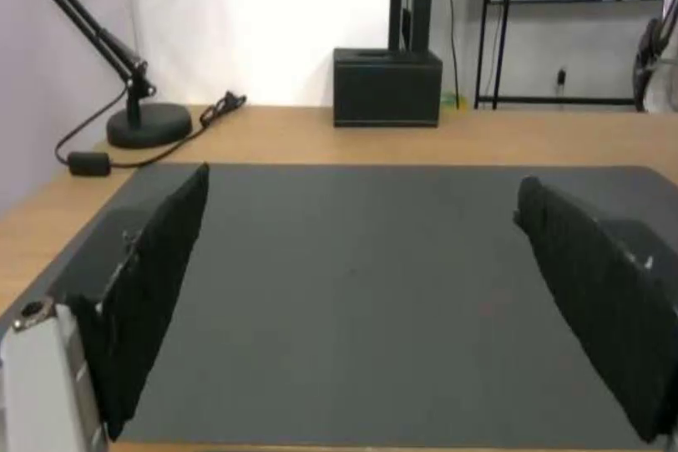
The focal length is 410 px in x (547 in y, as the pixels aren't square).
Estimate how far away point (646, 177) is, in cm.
59.7
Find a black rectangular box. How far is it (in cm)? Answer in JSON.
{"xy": [386, 87], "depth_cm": 75.9}
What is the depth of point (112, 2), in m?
0.830
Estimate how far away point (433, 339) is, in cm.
35.6
